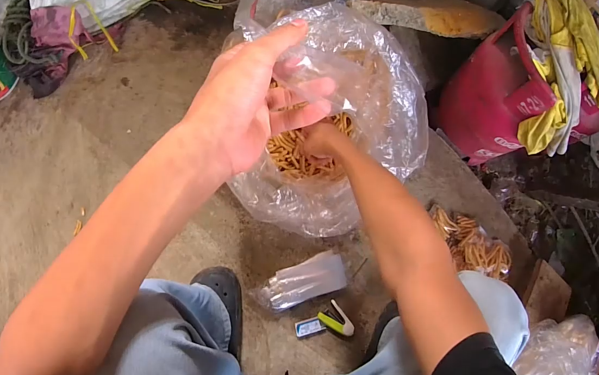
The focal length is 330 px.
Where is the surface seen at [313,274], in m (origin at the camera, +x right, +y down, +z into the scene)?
(0.033, 0.176, 0.667)

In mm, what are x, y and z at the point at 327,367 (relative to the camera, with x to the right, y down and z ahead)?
(80, 394, 669)

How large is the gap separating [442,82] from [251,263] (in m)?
0.660

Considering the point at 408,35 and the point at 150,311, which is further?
the point at 408,35

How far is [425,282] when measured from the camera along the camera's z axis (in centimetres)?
28.0

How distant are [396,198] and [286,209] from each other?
22.5cm

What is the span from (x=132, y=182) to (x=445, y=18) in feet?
2.126

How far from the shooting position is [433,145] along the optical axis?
78.7cm

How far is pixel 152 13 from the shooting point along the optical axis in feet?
2.605

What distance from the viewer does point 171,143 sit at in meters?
0.196

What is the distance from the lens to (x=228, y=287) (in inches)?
24.60

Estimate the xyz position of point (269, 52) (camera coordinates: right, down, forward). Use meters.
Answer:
(-0.017, -0.092, 0.214)

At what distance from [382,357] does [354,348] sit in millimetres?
411

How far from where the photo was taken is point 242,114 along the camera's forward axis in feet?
0.693

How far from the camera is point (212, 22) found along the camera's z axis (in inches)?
31.75

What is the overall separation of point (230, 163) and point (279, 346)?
575mm

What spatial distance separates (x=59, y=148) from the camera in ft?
2.296

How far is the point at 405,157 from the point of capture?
21.82 inches

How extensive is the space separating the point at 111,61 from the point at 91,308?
81.2 centimetres
